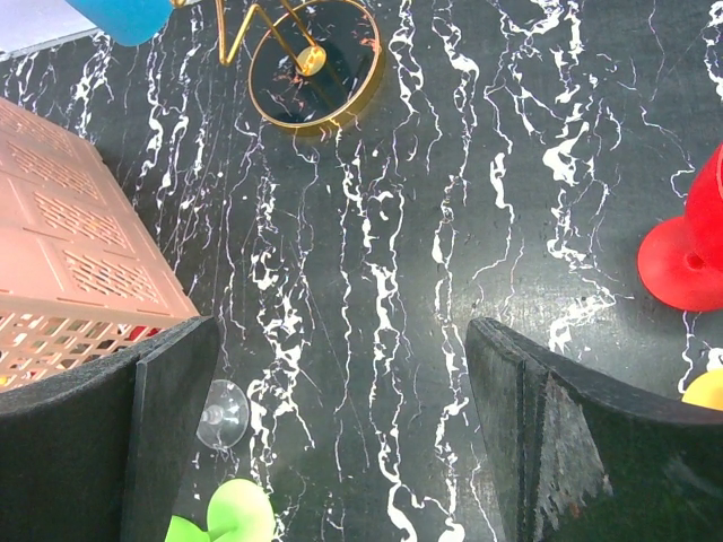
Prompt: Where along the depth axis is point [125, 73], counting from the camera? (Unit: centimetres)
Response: about 60.5 centimetres

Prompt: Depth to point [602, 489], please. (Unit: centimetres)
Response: about 7.0 centimetres

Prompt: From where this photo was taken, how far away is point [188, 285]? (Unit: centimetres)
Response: about 49.8 centimetres

